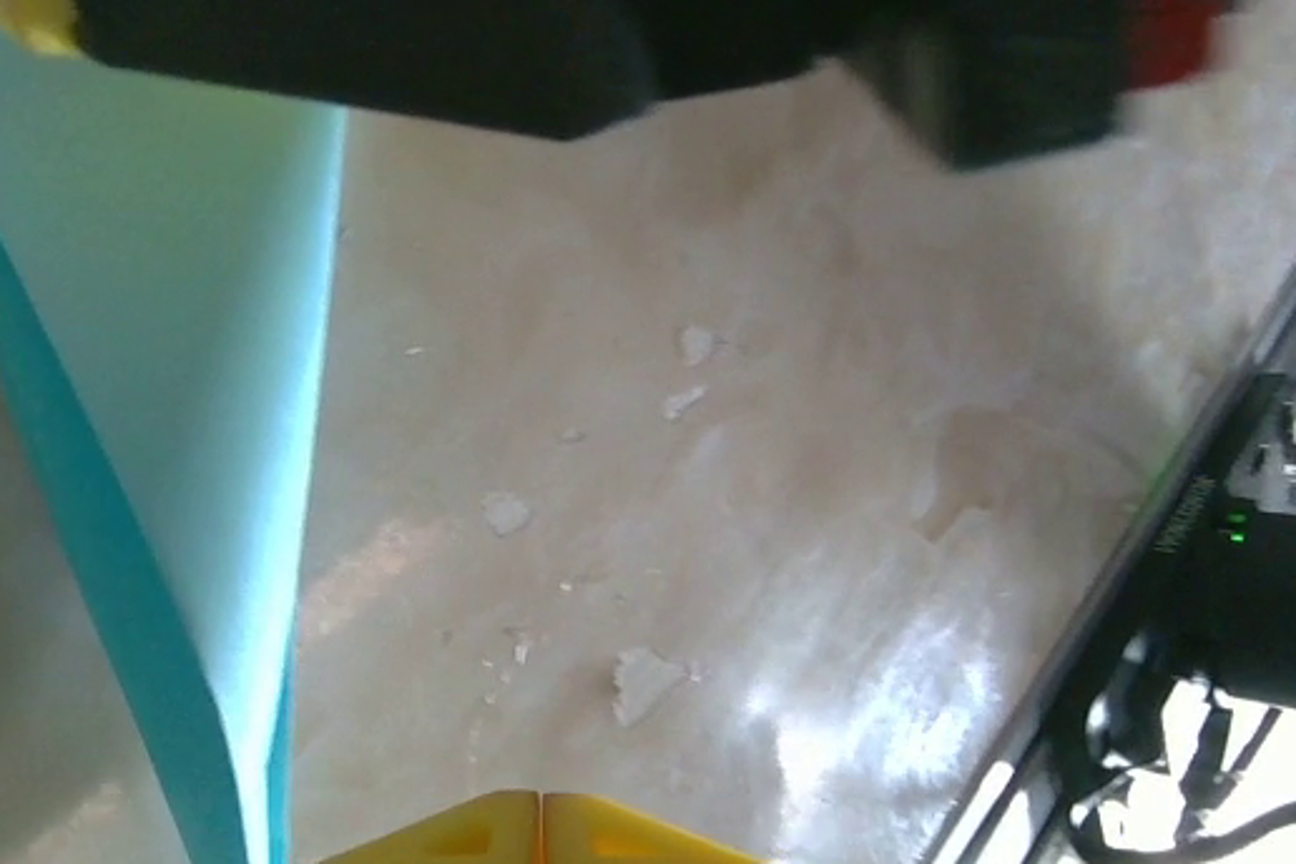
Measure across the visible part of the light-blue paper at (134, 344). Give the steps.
Physical span ≈ 3.8 cm
Edge pixels: (2, 390), (328, 279)
Apparent span = √((328 − 2)² + (390 − 279)²) = 344 px
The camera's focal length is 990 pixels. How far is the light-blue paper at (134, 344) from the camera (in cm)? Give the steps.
Depth = focal length × physical span ÷ apparent span = 990 × 3.8 ÷ 344 = 10.9 cm
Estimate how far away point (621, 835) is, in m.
0.082
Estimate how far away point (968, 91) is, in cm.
5.0
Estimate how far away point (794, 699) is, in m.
0.195
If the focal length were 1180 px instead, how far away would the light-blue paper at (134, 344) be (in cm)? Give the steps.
Depth = focal length × physical span ÷ apparent span = 1180 × 3.8 ÷ 344 = 13.0 cm
